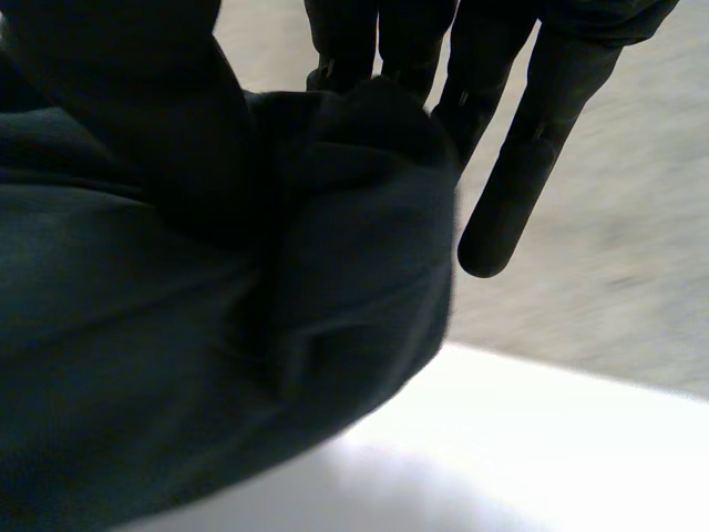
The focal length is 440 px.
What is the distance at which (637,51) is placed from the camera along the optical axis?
0.440 meters

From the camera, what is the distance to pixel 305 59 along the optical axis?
0.515 metres
